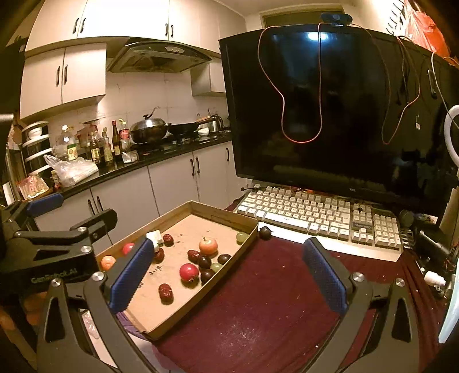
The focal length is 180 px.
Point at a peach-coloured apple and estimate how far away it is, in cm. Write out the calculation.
Position in the image: (208, 245)
Edges: (198, 245), (217, 245)
Size in pixels = 217 − 198 = 19 px
Real size ≈ 3.5 cm
Distance = focal length × real size ÷ size in pixels = 180 × 3.5 ÷ 19 = 33.2 cm
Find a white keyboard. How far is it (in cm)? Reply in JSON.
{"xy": [365, 231], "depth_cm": 30.6}
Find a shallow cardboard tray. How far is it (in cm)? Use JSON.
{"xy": [193, 220], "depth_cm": 43.7}
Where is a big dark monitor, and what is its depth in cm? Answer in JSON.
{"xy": [340, 165], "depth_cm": 37.8}
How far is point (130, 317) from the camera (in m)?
0.180
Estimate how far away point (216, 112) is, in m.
2.071
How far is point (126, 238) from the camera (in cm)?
31.7
